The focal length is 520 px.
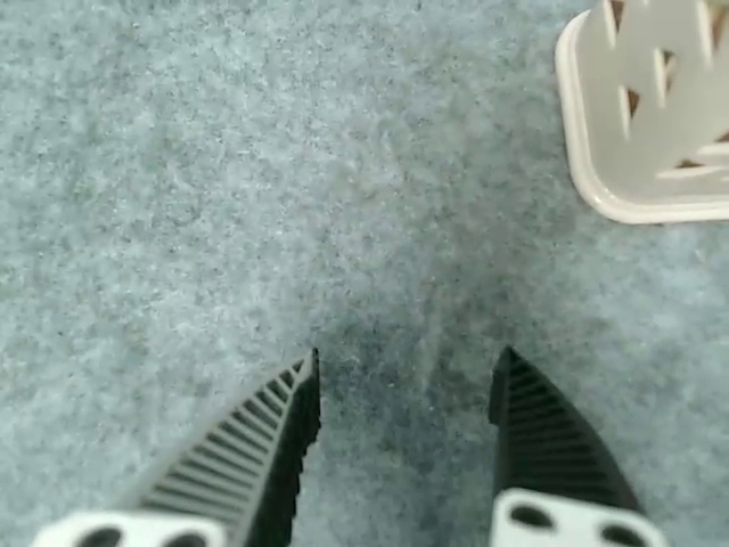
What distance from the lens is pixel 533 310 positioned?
146mm

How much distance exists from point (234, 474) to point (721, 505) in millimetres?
139

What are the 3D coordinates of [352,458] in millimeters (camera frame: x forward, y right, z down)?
(140, 0, 51)

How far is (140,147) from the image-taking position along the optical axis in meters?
0.15

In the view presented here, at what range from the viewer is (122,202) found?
0.475ft

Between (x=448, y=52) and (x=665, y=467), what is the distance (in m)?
0.13

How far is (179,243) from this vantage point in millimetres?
145

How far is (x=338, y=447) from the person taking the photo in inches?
5.50

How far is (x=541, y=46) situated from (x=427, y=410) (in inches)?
4.38

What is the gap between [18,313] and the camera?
14.1 cm

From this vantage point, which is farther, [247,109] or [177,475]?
[247,109]

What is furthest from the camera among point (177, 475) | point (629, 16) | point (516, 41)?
point (516, 41)

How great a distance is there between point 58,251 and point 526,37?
147mm

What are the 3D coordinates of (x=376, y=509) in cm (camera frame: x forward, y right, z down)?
(13.8, 0.6, 6.4)

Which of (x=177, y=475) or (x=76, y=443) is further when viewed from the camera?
(x=76, y=443)

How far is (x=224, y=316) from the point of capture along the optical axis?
143mm

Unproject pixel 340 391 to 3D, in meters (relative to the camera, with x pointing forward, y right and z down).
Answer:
(0.141, -0.003, 0.034)

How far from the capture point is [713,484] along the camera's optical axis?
14.3 centimetres

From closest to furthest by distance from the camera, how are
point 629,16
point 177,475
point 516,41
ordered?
point 177,475 < point 629,16 < point 516,41

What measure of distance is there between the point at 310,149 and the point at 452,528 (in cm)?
11.1

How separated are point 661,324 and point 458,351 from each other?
5.8cm

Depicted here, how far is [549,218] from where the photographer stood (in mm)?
149
